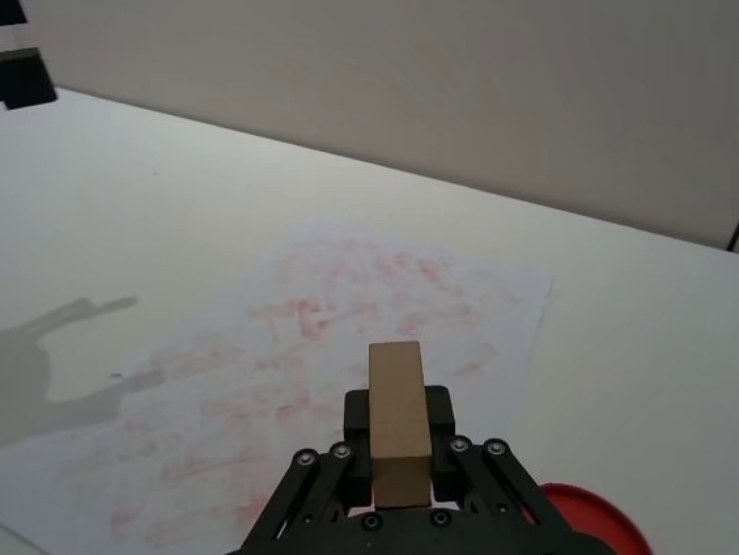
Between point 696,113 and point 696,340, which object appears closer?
point 696,340

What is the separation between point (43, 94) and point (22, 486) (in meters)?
0.175

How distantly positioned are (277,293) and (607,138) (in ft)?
0.972

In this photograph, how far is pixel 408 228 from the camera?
434 millimetres

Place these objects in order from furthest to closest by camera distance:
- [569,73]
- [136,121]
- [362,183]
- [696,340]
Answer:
[136,121]
[362,183]
[569,73]
[696,340]

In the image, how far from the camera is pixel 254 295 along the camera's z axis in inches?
14.26

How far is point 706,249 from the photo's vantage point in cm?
40.4

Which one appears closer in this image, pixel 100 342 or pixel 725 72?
pixel 100 342

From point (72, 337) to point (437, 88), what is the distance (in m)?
0.360

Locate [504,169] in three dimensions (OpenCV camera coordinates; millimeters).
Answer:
(127, -102, 481)

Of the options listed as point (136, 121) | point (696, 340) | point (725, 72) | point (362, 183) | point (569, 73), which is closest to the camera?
point (696, 340)

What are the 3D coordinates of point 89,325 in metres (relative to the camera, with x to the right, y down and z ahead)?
(-0.181, 0.031, 0.337)

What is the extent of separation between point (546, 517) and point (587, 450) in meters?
0.159

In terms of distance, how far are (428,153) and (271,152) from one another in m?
0.175

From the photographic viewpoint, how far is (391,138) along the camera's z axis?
1.725 feet

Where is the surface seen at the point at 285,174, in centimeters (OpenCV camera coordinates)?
(-8.4, -10.3, 51.8)

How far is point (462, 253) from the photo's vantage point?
40.2 cm

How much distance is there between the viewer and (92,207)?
1.529 feet

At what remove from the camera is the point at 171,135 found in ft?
1.989

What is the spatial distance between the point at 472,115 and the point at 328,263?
0.202 meters

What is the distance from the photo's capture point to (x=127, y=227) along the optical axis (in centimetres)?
43.8

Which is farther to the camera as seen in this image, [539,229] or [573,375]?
[539,229]

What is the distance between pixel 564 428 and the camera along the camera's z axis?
0.880 ft
